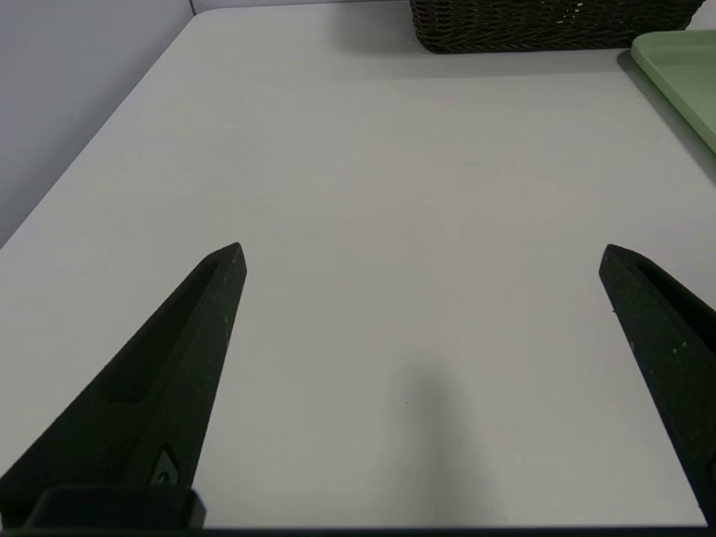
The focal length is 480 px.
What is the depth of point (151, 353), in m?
0.08
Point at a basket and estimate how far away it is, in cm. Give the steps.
Position in the image: (459, 24)
Edges: (415, 26), (685, 26)
Apparent size = 685 − 415 = 270 px
True size ≈ 23.9 cm
Distance = focal length × true size ÷ apparent size = 480 × 23.9 ÷ 270 = 42.5 cm
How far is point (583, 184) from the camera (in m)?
0.29
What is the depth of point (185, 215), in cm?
28.8
